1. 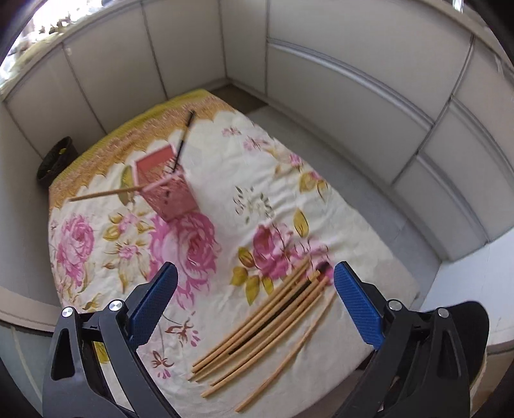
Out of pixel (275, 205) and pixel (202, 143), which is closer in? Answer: pixel (275, 205)
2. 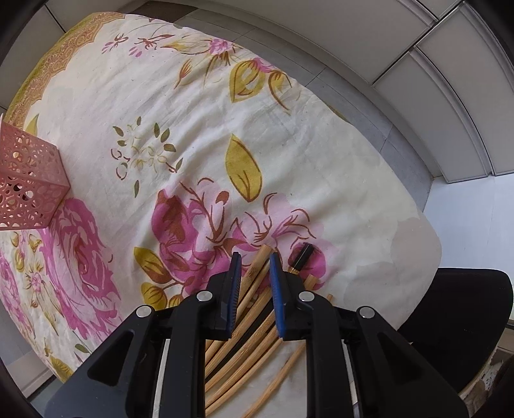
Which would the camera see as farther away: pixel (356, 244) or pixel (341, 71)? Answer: pixel (341, 71)
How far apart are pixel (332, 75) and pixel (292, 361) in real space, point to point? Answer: 71.4 centimetres
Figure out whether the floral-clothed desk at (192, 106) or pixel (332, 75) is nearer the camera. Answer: the floral-clothed desk at (192, 106)
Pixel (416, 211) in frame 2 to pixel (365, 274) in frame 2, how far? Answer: 8.9 centimetres
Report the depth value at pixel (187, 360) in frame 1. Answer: 21.4 centimetres
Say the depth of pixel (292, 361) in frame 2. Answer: 13.8 centimetres
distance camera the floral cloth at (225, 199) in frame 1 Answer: 34.6 centimetres
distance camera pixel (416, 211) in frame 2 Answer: 15.6 centimetres
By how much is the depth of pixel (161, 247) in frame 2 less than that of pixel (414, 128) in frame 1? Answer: 27.5 centimetres
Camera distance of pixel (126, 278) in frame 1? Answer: 27.3 centimetres
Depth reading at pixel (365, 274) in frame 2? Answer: 14.9 centimetres
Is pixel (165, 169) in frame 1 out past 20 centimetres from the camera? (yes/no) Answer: yes
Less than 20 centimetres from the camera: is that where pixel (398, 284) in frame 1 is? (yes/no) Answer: no
